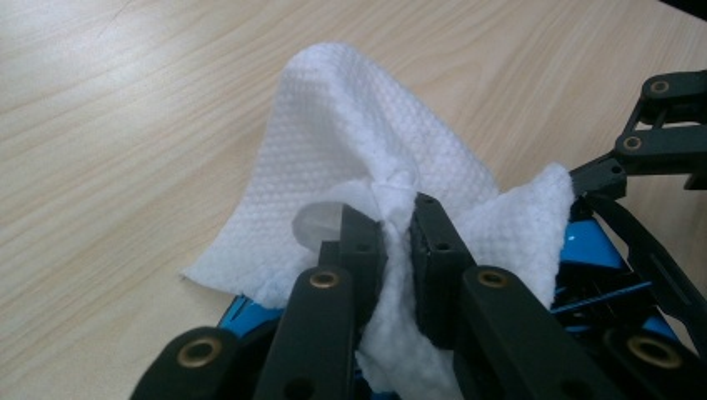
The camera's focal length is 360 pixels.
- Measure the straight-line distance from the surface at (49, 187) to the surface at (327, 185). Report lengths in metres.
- Best guess: 0.113 m.
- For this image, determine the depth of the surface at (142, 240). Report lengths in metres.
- 0.133 m.
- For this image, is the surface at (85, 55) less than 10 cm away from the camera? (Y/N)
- N
